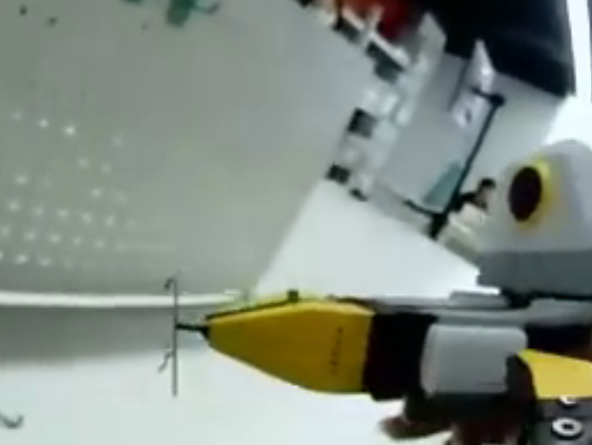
[request] Please report the distance between the lens and the spot at pixel (111, 69). Say it as you would aloud.
[reply] three hundred fifty-five millimetres
[request] What distance separates the spot at pixel (492, 239) from the camera? Say it as you would aloud.
[reply] two hundred eight millimetres
[request] Estimate the distance that separates the spot at pixel (173, 157) and the spot at pixel (67, 251). Say it as you would aloud.
[reply] one hundred thirty-six millimetres
[request] Is the spot at pixel (320, 225) set back farther from the camera than the spot at pixel (67, 251)? Reply YES or NO.
[reply] YES
